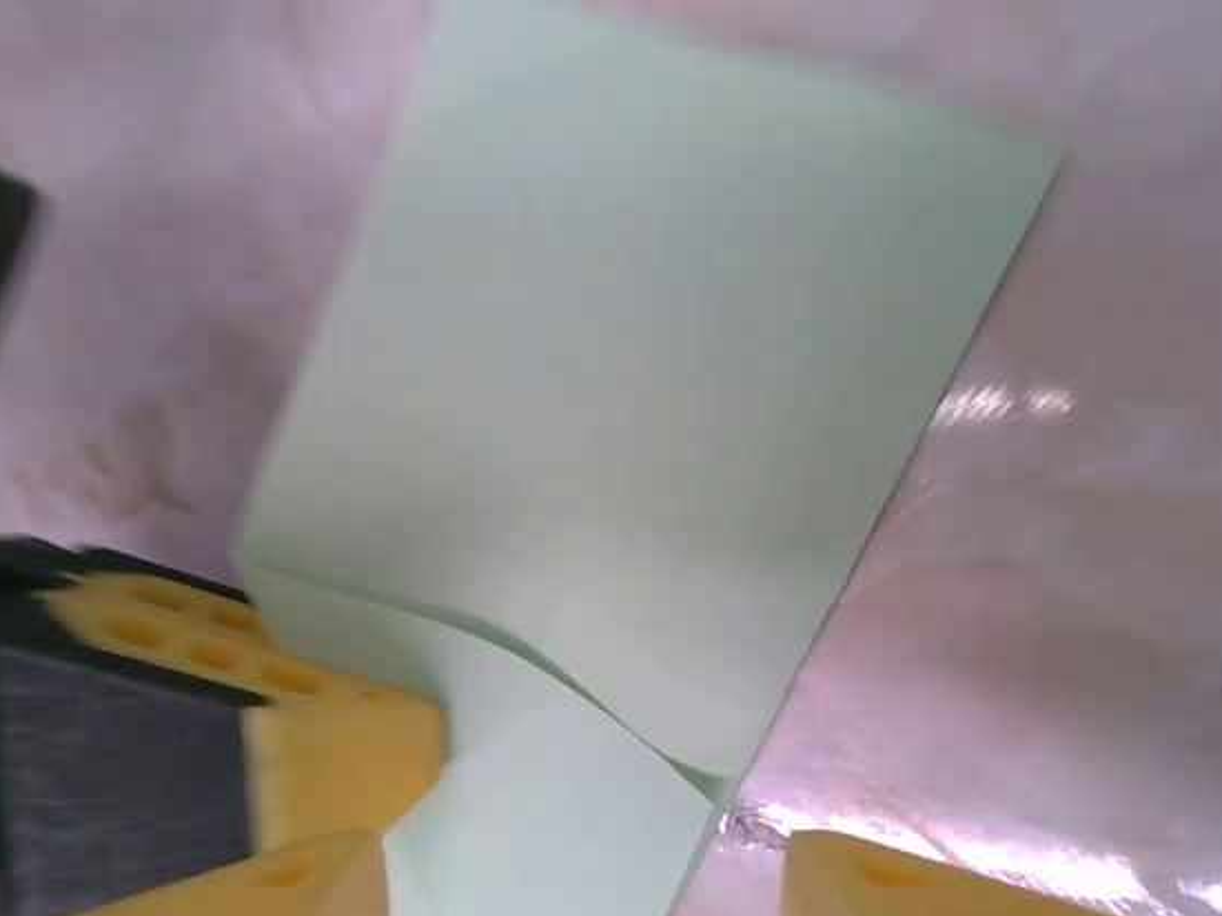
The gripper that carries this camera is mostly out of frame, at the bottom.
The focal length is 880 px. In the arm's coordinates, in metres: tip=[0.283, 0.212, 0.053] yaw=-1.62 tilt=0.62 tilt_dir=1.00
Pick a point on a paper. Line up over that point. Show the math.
Paper: at (666, 282)
Going straight down, the gripper lands at: (745, 734)
Error right in the picture ≈ -0.013 m
Error up in the picture ≈ 0.066 m
Picture right, in the arm's axes = (cos(yaw), sin(yaw)) = (cos(-1.62), sin(-1.62)) = (-0.049, -0.999)
Picture up, in the arm's axes = (-sin(yaw), cos(yaw)) = (0.999, -0.049)
Move = error right · picture right + error up · picture up = -0.013 · (-0.049, -0.999) + 0.066 · (0.999, -0.049) = (0.067, 0.010) m
New position = tip + move = (0.283, 0.212) + (0.067, 0.010) = (0.350, 0.222) m
Length of the move = √(0.067² + 0.010²) = 0.068 m
Lined up before the move (within 0.02 m)? 0.068 ≥ 0.02, so no
